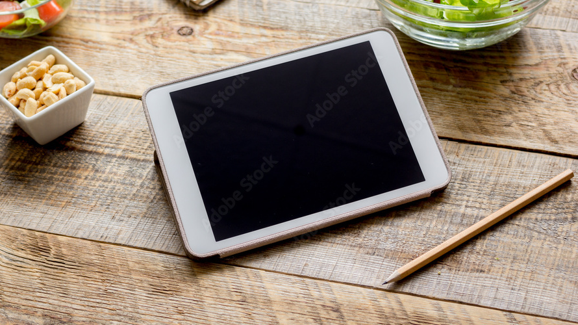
Does the tablet computer surpass 260 mm in width?
[1] No [2] Yes
-> [1]
Does the tablet case fit in 170 mm of space side to side?
[1] Yes [2] No
-> [1]
Measure the width of the wooden pencil from the image. In mm, please.
-> 7 mm
Can u tell how long the tablet case is
[1] 193 mm [2] 621 mm [3] 346 mm
-> [1]
What is the depth value of the tablet computer?
[1] 579 mm [2] 1181 mm
-> [1]
